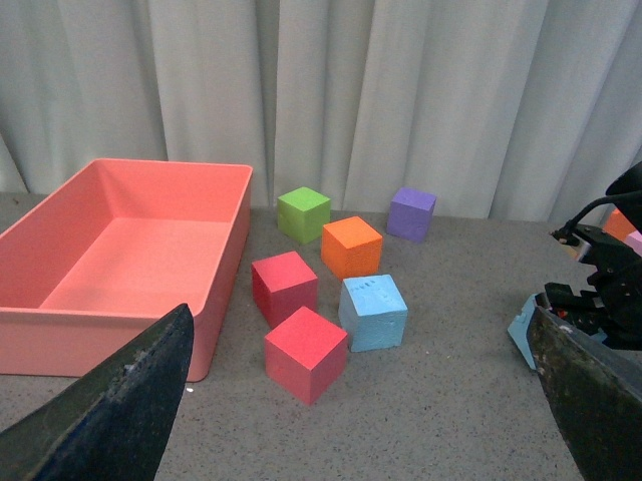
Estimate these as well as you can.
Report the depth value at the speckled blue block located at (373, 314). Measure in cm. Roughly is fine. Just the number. 42
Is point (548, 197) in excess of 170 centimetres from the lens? No.
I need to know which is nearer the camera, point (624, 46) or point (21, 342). point (21, 342)
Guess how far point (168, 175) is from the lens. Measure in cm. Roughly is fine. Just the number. 62
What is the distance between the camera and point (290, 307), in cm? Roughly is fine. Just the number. 47
